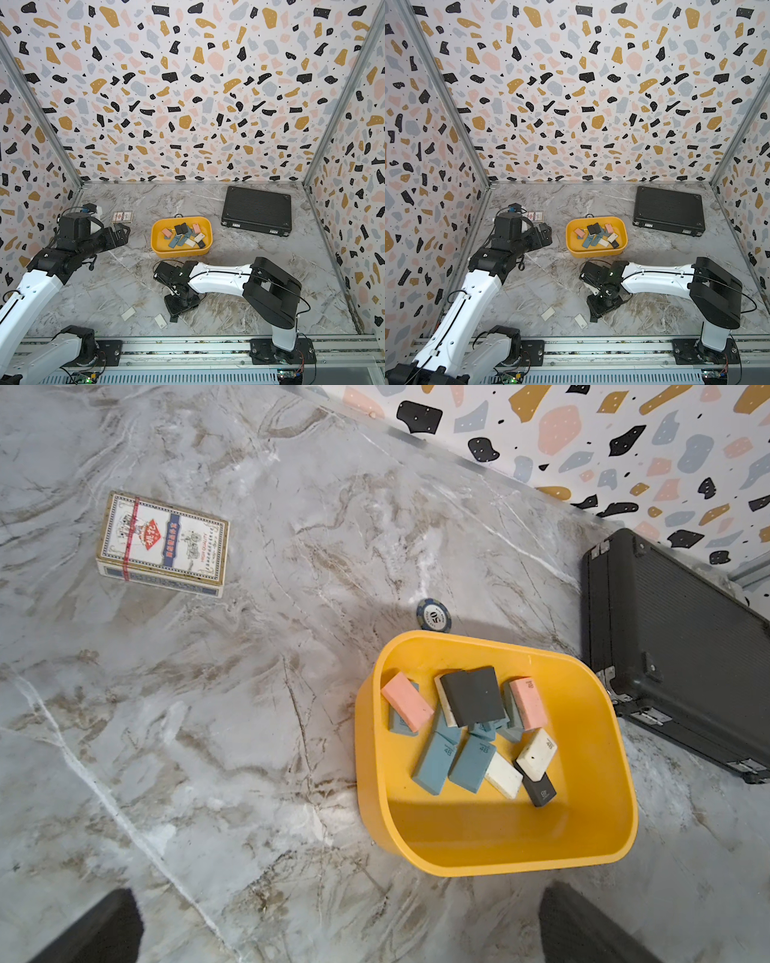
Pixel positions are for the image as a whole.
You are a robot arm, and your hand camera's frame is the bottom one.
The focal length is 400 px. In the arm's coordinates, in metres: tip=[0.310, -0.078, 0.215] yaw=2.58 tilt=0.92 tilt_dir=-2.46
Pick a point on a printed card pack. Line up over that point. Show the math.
Printed card pack: at (164, 541)
Going straight down, the gripper lands at: (224, 870)
Offset right in the image ≈ -0.070 m
Offset up in the image ≈ 0.215 m
Image right, in the arm's axes = (cos(yaw), sin(yaw)) = (cos(2.58), sin(2.58)) = (-0.846, 0.533)
Image up, in the arm's axes = (-sin(yaw), cos(yaw)) = (-0.533, -0.846)
Move = offset right · image right + offset up · image up = -0.070 · (-0.846, 0.533) + 0.215 · (-0.533, -0.846) = (-0.055, -0.219) m
Goal = tip + move = (0.310, -0.078) + (-0.055, -0.219) = (0.255, -0.297) m
Length of the move = √((-0.055)² + (-0.219)²) = 0.226 m
Lined up already (within 0.02 m)? 0.226 ≥ 0.02, so no
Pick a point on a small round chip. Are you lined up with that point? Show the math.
Small round chip: at (431, 614)
Going straight down, the gripper lands at: (224, 870)
Offset right in the image ≈ 0.180 m
Offset up in the image ≈ 0.217 m
Image right, in the arm's axes = (cos(yaw), sin(yaw)) = (cos(2.58), sin(2.58)) = (-0.846, 0.533)
Image up, in the arm's axes = (-sin(yaw), cos(yaw)) = (-0.533, -0.846)
Move = offset right · image right + offset up · image up = 0.180 · (-0.846, 0.533) + 0.217 · (-0.533, -0.846) = (-0.268, -0.088) m
Goal = tip + move = (0.310, -0.078) + (-0.268, -0.088) = (0.042, -0.166) m
Length of the move = √((-0.268)² + (-0.088)²) = 0.282 m
Lined up (within 0.02 m)? 0.282 ≥ 0.02, so no
